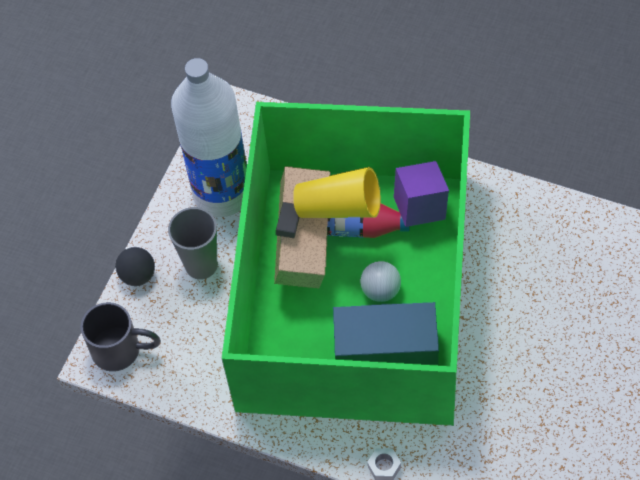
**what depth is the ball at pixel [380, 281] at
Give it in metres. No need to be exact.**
2.2

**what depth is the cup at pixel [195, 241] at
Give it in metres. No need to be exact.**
2.3

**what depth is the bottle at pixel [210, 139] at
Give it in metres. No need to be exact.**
2.2

